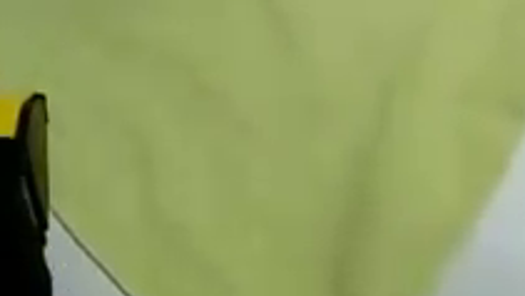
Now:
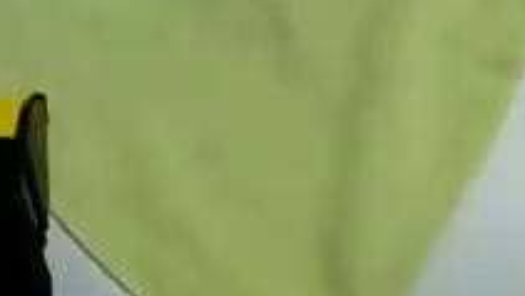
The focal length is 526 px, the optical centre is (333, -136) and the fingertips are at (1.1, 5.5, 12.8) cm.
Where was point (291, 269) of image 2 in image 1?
[297, 284]
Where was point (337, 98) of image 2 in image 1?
[348, 122]
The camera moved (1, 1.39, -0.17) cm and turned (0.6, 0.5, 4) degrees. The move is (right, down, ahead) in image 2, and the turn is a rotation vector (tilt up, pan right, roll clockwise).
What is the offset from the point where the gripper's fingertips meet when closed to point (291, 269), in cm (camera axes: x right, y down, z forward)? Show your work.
Match in image 1: (297, 284)
Lens distortion: too large to triangulate
Estimated depth ~ 12.9 cm
Right of the camera ~ -1.3 cm
Down from the camera ~ 12.7 cm
Offset = (right, down, depth) - fingertips = (-1.3, 12.7, 12.9) - (1.1, 5.5, 12.8) = (-2.4, 7.2, 0.1) cm
Would the fingertips close on that exact spot? no
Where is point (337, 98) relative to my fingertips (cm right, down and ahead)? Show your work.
Match in image 1: (348, 122)
Lens distortion: too large to triangulate
Estimated depth ~ 18.1 cm
Right of the camera ~ 0.1 cm
Down from the camera ~ 8.6 cm
Offset = (right, down, depth) - fingertips = (0.1, 8.6, 18.1) - (1.1, 5.5, 12.8) = (-1.0, 3.1, 5.3) cm
Would the fingertips close on that exact spot? no
